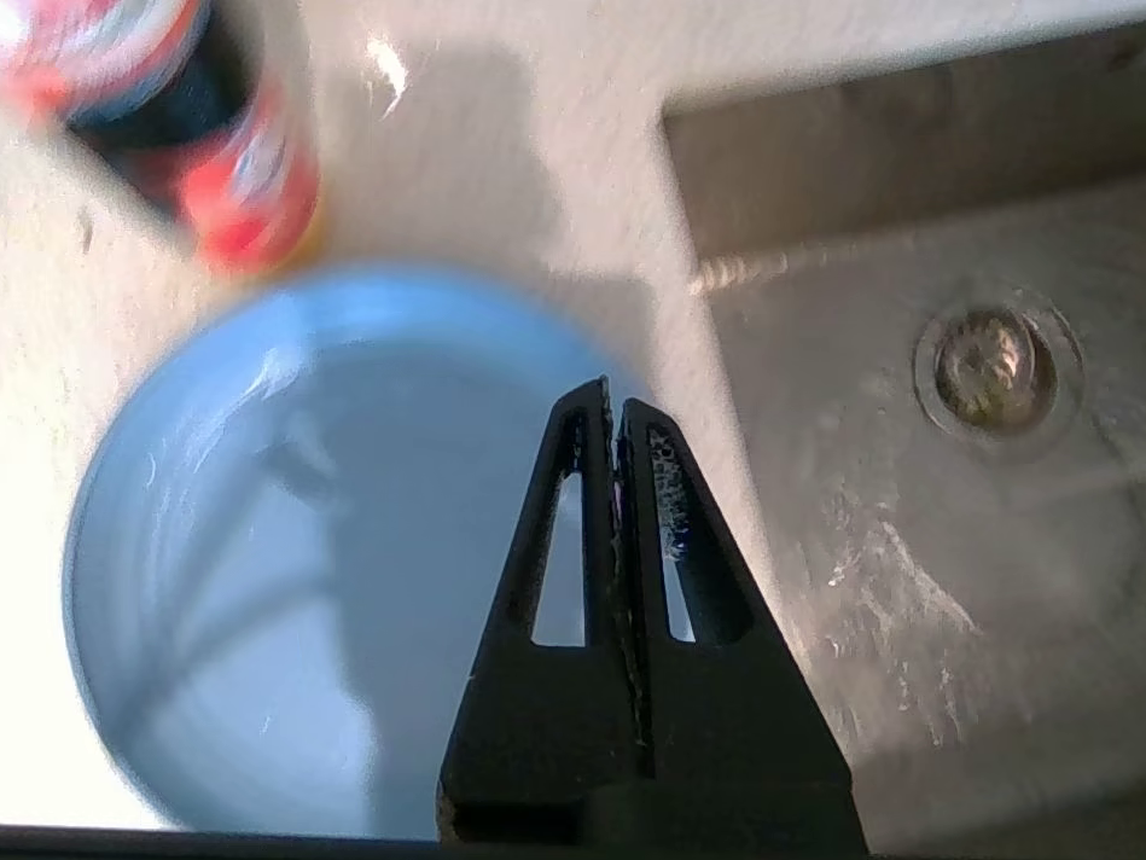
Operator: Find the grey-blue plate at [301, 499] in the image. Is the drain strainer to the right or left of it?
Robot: Right.
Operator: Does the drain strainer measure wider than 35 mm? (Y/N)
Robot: Y.
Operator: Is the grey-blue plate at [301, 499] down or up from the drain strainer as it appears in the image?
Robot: Down.
